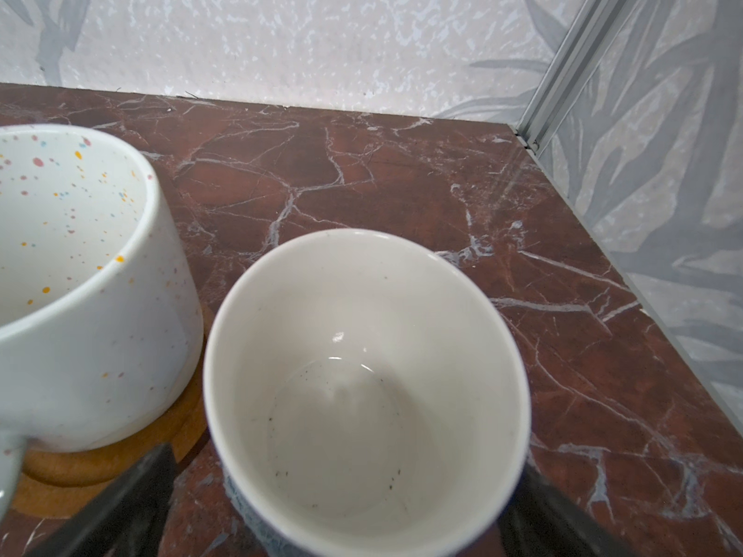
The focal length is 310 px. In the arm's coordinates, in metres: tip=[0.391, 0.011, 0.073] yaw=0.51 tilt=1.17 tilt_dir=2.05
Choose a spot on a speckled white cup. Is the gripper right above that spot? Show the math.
Speckled white cup: pixel (35, 269)
Going straight down, the gripper lands at: (312, 494)
Gap right in the picture ≈ -0.129 m
Gap up in the picture ≈ 0.074 m
Picture right, in the arm's axes = (cos(yaw), sin(yaw)) = (cos(0.51), sin(0.51)) = (0.873, 0.488)
Picture up, in the arm's axes = (-sin(yaw), cos(yaw)) = (-0.488, 0.873)
Move = gap right · picture right + gap up · picture up = -0.129 · (0.873, 0.488) + 0.074 · (-0.488, 0.873) = (-0.149, 0.002) m
Target = tip + move = (0.391, 0.011) + (-0.149, 0.002) = (0.242, 0.013) m
Distance to move = √((-0.149)² + 0.002²) = 0.149 m
Lined up (within 0.02 m)? 0.149 ≥ 0.02, so no
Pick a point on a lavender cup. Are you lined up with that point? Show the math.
Lavender cup: pixel (366, 385)
Going straight down, the gripper lands at: (312, 494)
Gap right in the picture ≈ 0.028 m
Gap up in the picture ≈ 0.046 m
Picture right, in the arm's axes = (cos(yaw), sin(yaw)) = (cos(0.51), sin(0.51)) = (0.873, 0.488)
Picture up, in the arm's axes = (-sin(yaw), cos(yaw)) = (-0.488, 0.873)
Move = gap right · picture right + gap up · picture up = 0.028 · (0.873, 0.488) + 0.046 · (-0.488, 0.873) = (0.002, 0.054) m
Target = tip + move = (0.391, 0.011) + (0.002, 0.054) = (0.393, 0.065) m
Distance to move = √(0.002² + 0.054²) = 0.054 m
Lined up (within 0.02 m)? 0.054 ≥ 0.02, so no
